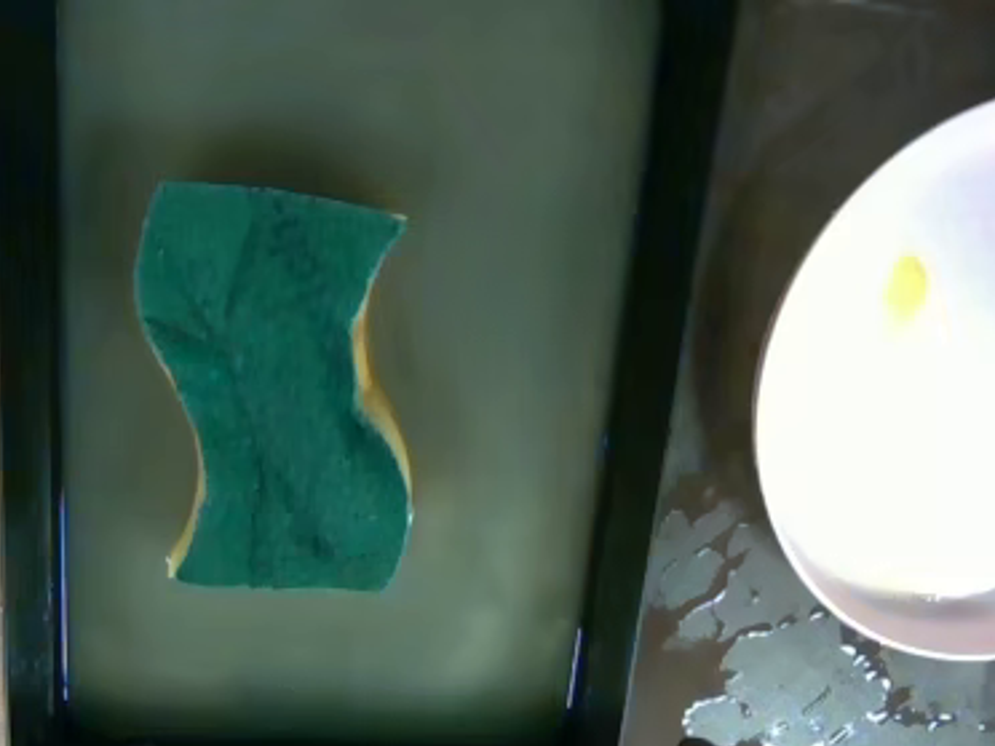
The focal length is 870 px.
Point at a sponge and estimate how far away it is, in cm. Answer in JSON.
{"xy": [258, 258], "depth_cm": 23.7}
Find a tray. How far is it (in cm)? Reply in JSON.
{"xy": [908, 744], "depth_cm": 33.4}
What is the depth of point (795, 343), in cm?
28.2
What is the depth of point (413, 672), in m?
0.303
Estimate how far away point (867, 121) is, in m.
0.275
